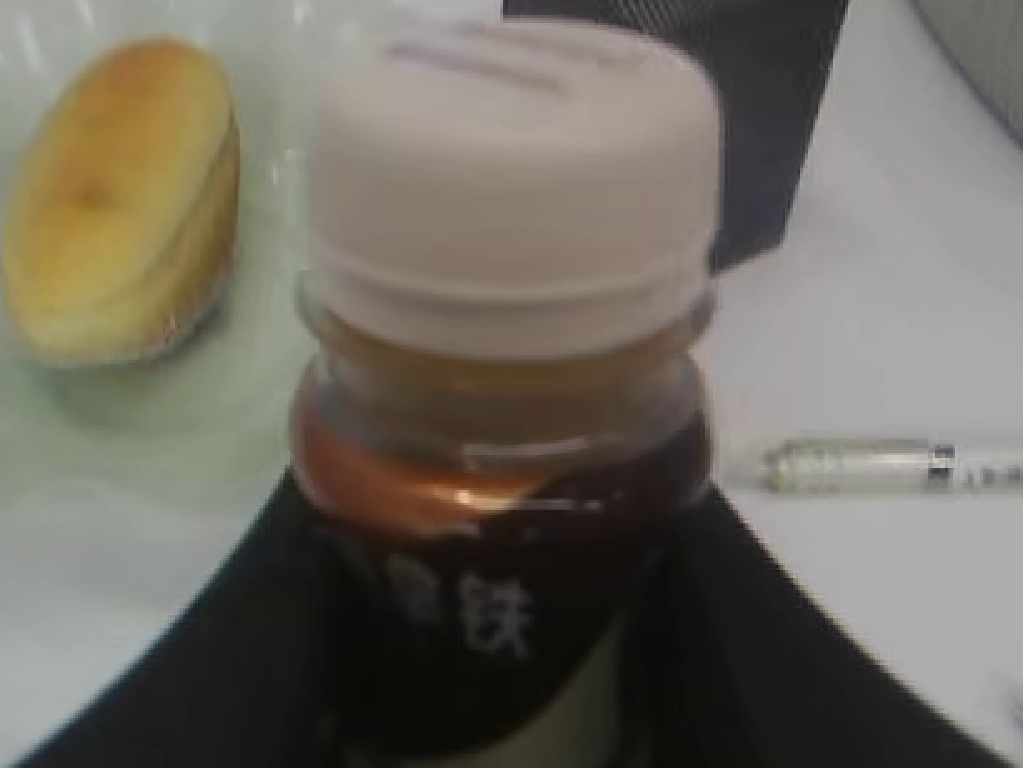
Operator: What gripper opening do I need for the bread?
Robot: 0.064 metres
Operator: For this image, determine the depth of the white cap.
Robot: 0.079 metres
